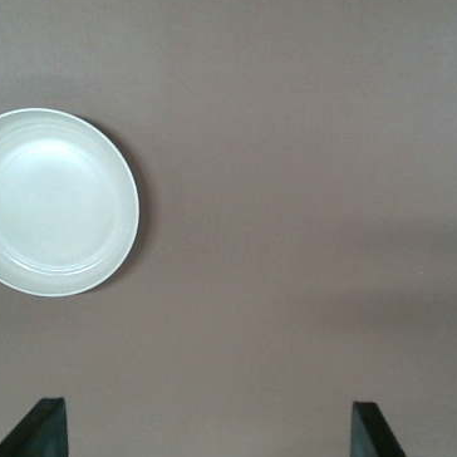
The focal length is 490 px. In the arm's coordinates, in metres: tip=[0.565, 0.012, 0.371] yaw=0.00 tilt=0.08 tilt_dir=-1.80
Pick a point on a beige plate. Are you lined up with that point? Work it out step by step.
Beige plate: at (43, 201)
Where the gripper would land: (238, 224)
Offset right in the image: about -0.210 m
Offset up in the image: about 0.028 m
Image right, in the arm's axes = (cos(yaw), sin(yaw)) = (cos(0.00), sin(0.00)) = (1.000, 0.000)
Image up, in the arm's axes = (-sin(yaw), cos(yaw)) = (0.000, 1.000)
Move = offset right * image right + offset up * image up = -0.210 * (1.000, 0.000) + 0.028 * (0.000, 1.000) = (-0.210, 0.028) m
Goal = tip + move = (0.565, 0.012) + (-0.210, 0.028) = (0.355, 0.040) m
Distance to move = sqrt((-0.210)^2 + 0.028^2) = 0.212 m
Lined up (within 0.02 m)? 0.212 >= 0.02, so no
